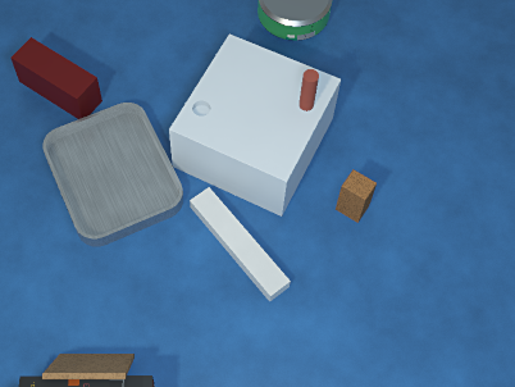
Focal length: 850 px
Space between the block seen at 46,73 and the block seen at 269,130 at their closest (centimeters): 11
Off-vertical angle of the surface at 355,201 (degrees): 1
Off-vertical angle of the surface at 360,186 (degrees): 89
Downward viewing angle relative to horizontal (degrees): 63
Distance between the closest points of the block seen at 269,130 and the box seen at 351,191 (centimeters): 5
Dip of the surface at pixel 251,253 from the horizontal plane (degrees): 0
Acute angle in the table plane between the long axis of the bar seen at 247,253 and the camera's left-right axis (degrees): 51
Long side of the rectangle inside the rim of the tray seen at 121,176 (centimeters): 13
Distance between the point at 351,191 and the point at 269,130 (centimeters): 10
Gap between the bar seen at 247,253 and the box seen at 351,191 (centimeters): 9
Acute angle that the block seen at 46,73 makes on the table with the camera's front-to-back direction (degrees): 61
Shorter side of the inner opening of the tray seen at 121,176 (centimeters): 11
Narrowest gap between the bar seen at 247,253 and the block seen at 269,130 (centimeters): 1
